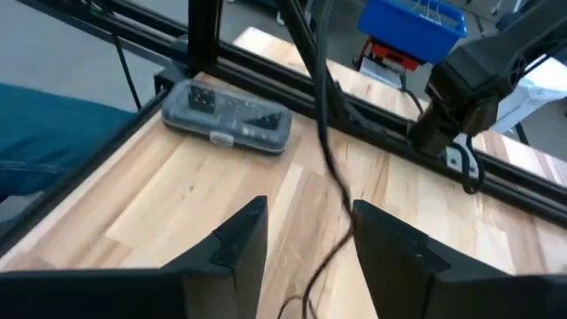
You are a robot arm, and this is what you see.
The grey plastic case: how long? Tell me briefly.
=> 156 millimetres.
Which is farther away in this picture, the black frame rail or the grey plastic case? Tell me briefly.
=> The black frame rail, it's more distant.
I'd like to know the distance between the black frame rail at pixel column 211, row 57 and the grey plastic case at pixel column 223, row 125. Tell me briefly.
=> Straight line: 138 millimetres.
